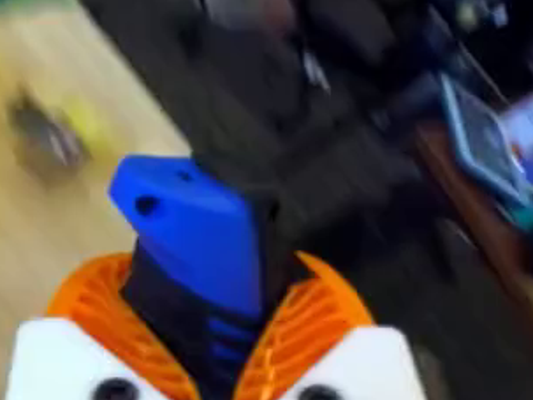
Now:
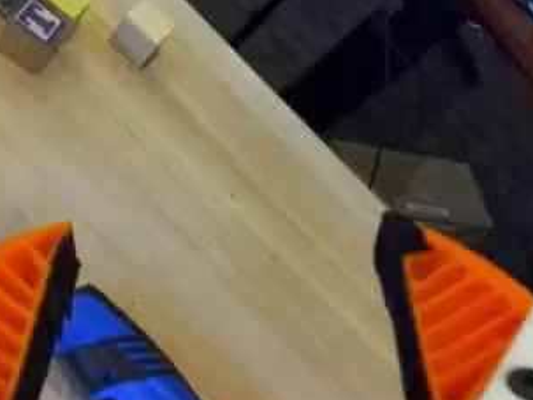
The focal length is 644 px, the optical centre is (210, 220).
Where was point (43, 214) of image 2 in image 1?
[23, 308]
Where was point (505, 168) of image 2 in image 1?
[474, 366]
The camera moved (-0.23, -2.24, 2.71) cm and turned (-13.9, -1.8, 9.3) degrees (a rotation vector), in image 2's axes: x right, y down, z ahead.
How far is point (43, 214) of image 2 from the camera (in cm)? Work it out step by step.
In image 1: (23, 308)
Lens distortion: small
With the camera's turn undone = (23, 308) rotated by (13.9, 1.8, -9.3) degrees = (50, 179)
Shift in y = 179 - 214 = -35 px
Pixels from centre = 179 - 220 = -41 px
Depth = (focal length * move down - pixels from centre * move ahead) / shift = (644 * (-2.24) - (-41) * 2.71) / (-35) = (-1442.56 - (-111.11)) / (-35) = -1331.45 / (-35) = 38.0 cm
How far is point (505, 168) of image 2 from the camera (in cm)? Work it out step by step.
In image 1: (474, 366)
Lens distortion: small
With the camera's turn undone = (474, 366) rotated by (13.9, 1.8, -9.3) degrees = (501, 163)
Shift in y = 163 - 168 = -5 px, too small to triangulate
Estimated depth: about 264.0 cm
